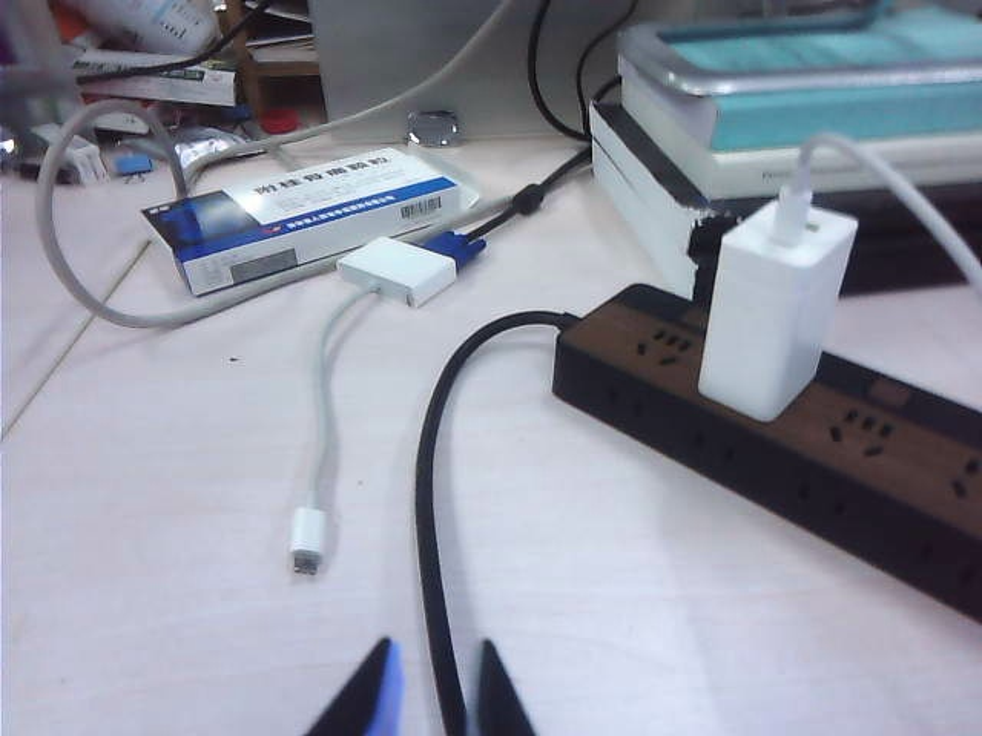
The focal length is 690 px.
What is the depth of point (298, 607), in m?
0.24
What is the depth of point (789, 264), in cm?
23.1
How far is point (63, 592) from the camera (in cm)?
24.9
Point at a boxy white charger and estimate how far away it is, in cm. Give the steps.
Pixel: (775, 313)
Endpoints: (739, 413), (798, 204)
Size in pixels = sqrt((798 - 739)^2 + (413 - 204)^2) = 217 px
Physical size: about 8.3 cm
Depth = focal length * physical size / size in pixels = 690 * 8.3 / 217 = 26.4 cm
